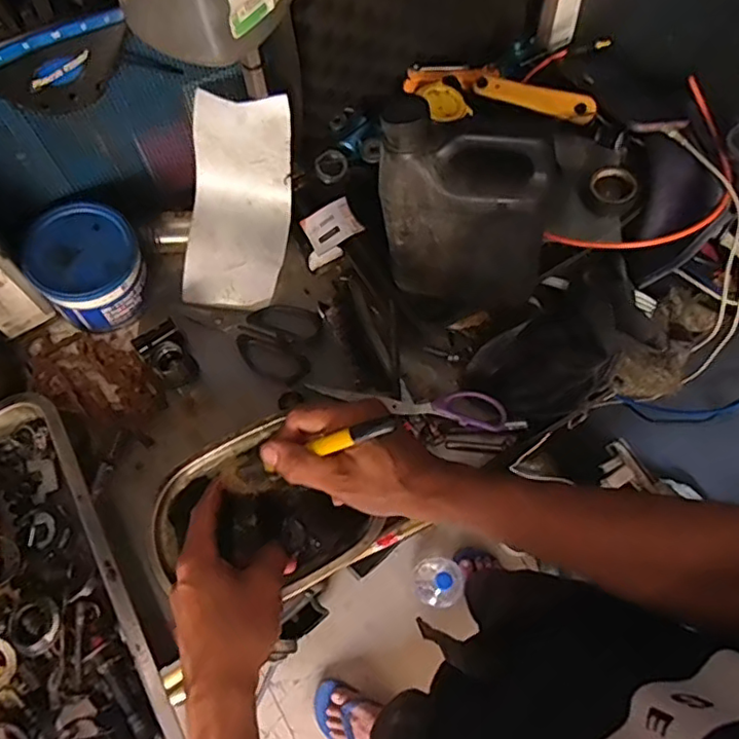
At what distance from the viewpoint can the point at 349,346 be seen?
24.51 inches

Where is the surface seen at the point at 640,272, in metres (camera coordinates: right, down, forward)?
(0.270, -0.096, 0.614)

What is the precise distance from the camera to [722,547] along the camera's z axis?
0.38 metres

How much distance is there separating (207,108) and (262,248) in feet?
0.48

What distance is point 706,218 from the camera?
58.7 centimetres

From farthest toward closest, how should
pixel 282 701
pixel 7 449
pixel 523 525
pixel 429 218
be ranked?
pixel 282 701 → pixel 7 449 → pixel 429 218 → pixel 523 525

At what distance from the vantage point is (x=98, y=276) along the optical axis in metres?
0.57

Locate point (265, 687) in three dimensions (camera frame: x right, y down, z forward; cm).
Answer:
(-21.6, 65.7, 128.5)

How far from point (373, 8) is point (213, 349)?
1.209ft

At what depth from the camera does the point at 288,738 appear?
1256 millimetres

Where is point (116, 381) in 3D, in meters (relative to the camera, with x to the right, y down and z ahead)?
(-0.260, 0.013, 0.628)

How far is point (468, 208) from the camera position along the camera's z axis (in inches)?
18.34

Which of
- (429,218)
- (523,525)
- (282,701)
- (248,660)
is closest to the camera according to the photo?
(248,660)

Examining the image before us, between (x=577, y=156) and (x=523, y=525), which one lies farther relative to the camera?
(x=577, y=156)

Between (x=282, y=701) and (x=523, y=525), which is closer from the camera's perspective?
(x=523, y=525)

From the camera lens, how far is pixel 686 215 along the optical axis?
60.7cm

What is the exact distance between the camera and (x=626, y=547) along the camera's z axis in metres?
0.40

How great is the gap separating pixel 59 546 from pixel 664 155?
69.2cm

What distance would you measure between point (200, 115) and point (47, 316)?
0.859 ft

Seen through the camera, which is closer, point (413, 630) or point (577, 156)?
point (577, 156)

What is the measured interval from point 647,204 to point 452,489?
372mm

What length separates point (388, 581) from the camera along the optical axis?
1342 mm

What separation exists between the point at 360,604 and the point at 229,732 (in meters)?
1.02
